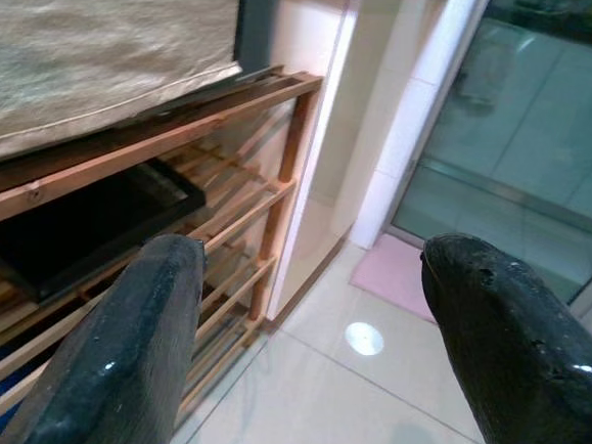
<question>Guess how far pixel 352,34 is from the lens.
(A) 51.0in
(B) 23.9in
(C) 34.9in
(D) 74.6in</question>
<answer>B</answer>
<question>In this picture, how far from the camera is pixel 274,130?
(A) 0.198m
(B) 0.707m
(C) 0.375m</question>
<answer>B</answer>
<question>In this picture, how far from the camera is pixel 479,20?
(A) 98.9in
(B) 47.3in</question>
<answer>B</answer>
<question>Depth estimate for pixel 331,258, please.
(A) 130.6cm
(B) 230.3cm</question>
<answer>A</answer>
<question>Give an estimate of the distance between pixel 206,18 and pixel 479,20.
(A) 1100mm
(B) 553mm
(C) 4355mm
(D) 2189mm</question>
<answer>A</answer>
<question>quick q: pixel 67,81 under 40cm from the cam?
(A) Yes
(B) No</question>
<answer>A</answer>
